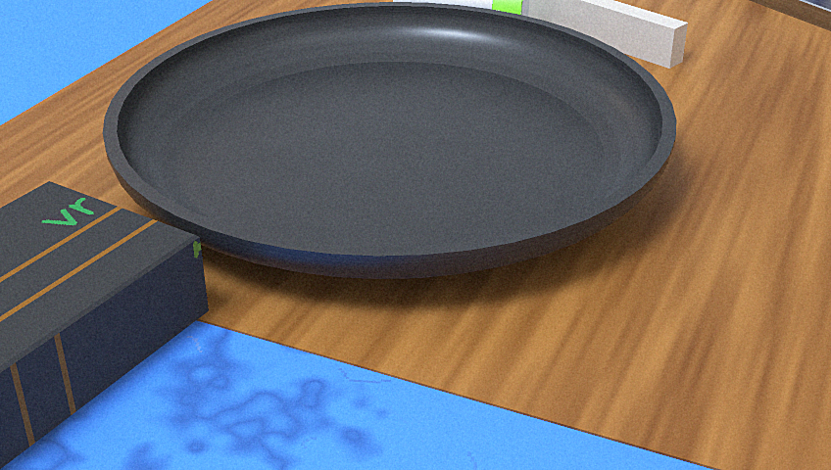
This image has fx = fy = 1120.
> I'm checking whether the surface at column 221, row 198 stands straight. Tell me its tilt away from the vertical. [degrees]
Approx. 90°.
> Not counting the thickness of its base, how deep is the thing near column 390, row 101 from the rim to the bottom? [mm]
Approx. 16 millimeters.
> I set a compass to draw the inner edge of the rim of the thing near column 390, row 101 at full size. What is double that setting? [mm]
Approx. 166 millimeters.
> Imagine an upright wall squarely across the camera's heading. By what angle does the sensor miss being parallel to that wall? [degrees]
Approx. 32°.
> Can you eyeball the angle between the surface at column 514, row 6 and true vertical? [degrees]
Approx. 29°.
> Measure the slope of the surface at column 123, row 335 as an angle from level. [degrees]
Approx. 90°.
